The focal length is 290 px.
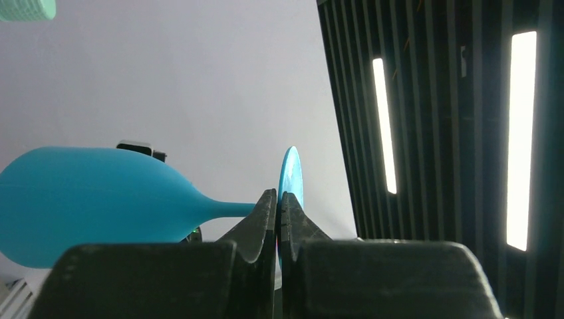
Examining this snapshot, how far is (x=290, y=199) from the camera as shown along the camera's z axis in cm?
12.6

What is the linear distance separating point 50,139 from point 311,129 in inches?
25.94

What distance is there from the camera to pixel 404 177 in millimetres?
2249

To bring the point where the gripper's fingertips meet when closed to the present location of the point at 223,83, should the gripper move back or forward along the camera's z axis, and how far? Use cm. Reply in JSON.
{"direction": "forward", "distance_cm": 60.8}

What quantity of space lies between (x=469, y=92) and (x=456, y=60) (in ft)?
0.651

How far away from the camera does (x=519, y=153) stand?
55.51 inches

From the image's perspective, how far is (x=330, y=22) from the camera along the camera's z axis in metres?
2.711

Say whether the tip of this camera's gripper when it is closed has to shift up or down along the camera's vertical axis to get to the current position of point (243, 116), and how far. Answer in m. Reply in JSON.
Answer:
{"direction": "up", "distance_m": 0.139}

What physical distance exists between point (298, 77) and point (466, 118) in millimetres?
1338

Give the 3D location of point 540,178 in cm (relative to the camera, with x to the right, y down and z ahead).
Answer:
(125.9, 8.8, 138.5)

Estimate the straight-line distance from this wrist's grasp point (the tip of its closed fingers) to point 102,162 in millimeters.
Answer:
96

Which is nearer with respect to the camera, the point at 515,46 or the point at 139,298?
the point at 139,298

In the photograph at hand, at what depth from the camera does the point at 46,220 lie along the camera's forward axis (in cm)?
14.0

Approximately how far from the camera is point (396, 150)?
7.459 ft

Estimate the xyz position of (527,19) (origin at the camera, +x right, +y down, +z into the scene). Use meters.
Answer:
(1.139, -0.653, 1.320)

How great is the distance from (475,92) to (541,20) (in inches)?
15.83

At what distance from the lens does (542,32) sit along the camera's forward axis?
1235 millimetres

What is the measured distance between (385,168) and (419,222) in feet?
1.690

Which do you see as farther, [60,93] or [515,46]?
[515,46]

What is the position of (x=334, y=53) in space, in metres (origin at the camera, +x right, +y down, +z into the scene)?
(0.510, -1.029, 2.759)

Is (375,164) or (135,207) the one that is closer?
(135,207)

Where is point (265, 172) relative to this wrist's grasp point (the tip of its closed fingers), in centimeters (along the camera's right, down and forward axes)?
(-4.6, 1.7, 69.5)

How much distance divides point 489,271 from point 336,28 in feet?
7.411

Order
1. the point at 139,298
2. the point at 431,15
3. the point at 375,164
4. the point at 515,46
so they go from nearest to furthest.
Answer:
the point at 139,298
the point at 515,46
the point at 431,15
the point at 375,164

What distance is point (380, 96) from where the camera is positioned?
2212 millimetres

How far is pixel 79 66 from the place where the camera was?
2.110ft

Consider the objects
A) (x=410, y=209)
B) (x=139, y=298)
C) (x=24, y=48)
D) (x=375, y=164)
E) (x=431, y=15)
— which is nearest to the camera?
(x=139, y=298)
